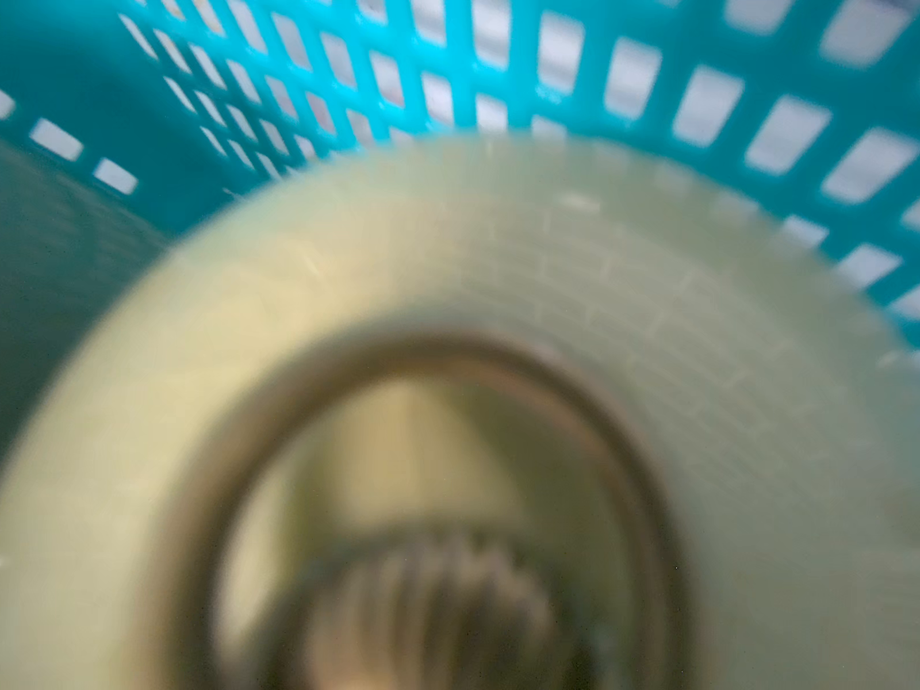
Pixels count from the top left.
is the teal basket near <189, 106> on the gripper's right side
No.
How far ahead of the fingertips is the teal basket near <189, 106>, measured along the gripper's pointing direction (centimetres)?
About 5.9 cm.
